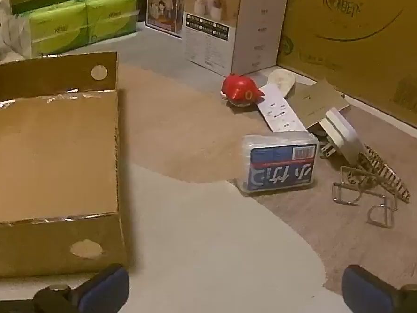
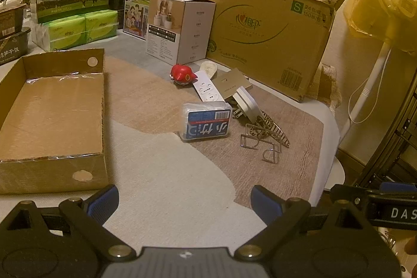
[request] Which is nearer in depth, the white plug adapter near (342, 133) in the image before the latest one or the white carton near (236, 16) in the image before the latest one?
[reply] The white plug adapter is the nearer one.
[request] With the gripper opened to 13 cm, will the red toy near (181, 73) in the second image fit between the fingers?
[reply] yes
